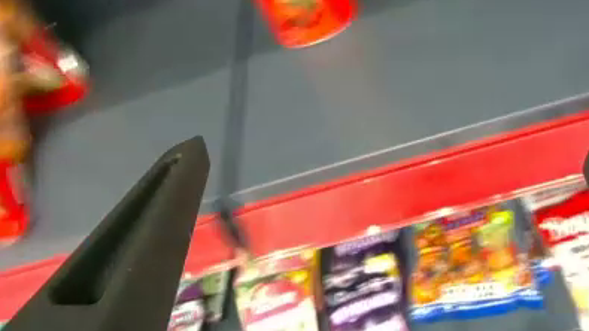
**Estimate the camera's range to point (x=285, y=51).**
15.6 in

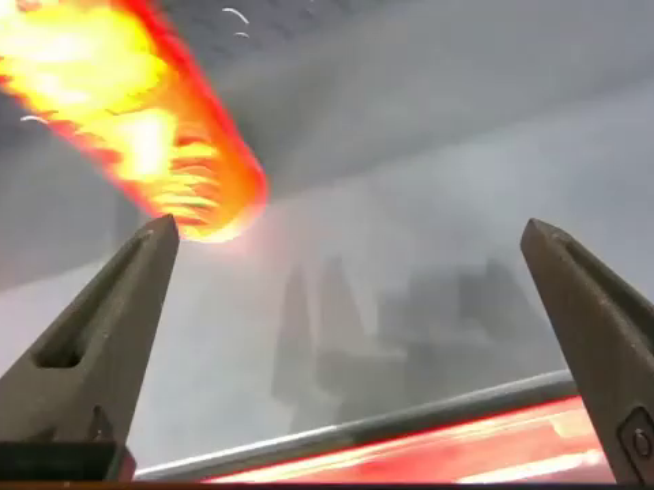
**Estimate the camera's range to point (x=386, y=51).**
12.8 in

